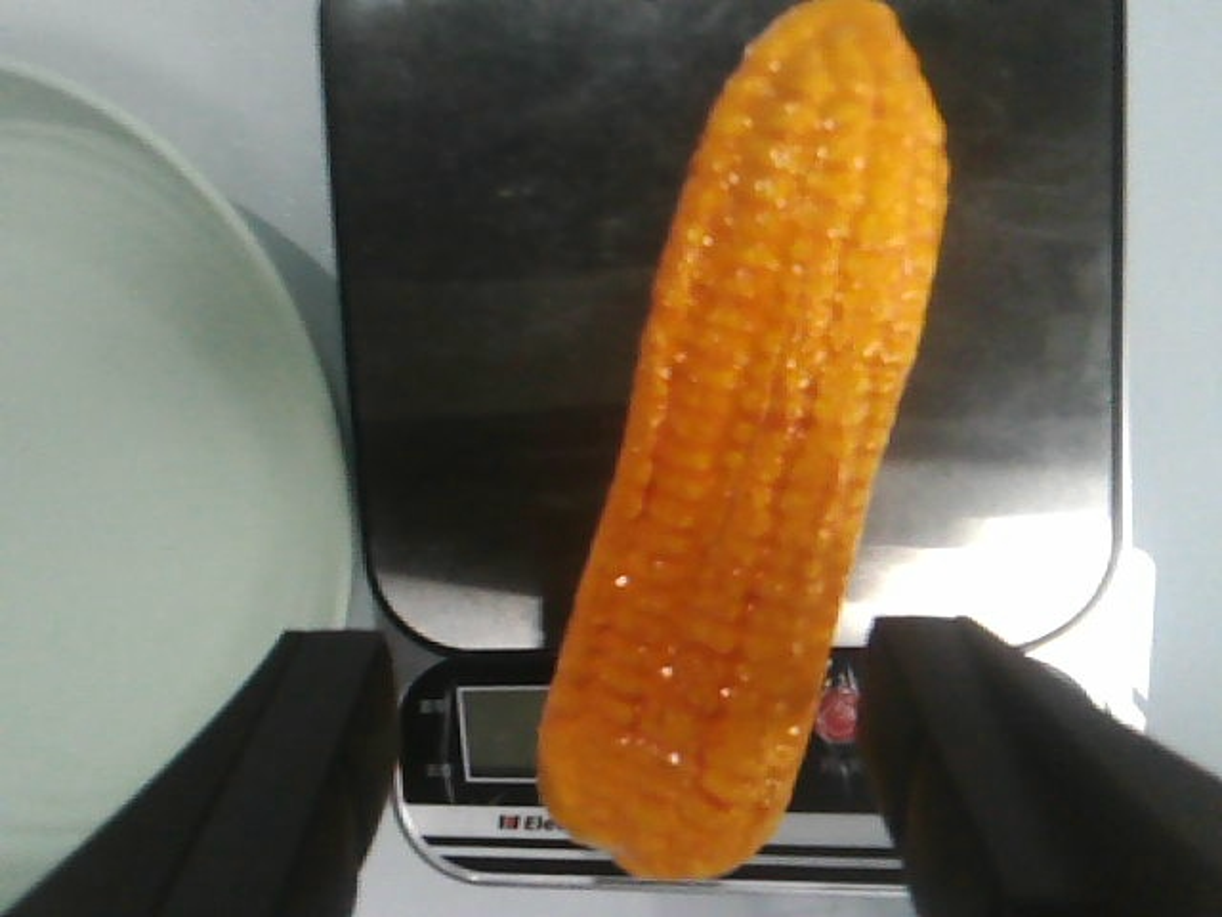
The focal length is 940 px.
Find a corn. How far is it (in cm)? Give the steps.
Position in the image: (795, 276)
Opposite edges: (631, 405), (875, 468)
Apparent size = √((875 - 631)² + (468 - 405)²) = 252 px
Physical size ≈ 3.6 cm
Distance = focal length × physical size / apparent size = 940 × 3.6 / 252 = 13.4 cm
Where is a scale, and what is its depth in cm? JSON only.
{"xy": [510, 138], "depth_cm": 16.7}
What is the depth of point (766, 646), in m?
0.13
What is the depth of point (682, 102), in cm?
16.1
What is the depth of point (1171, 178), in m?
0.19
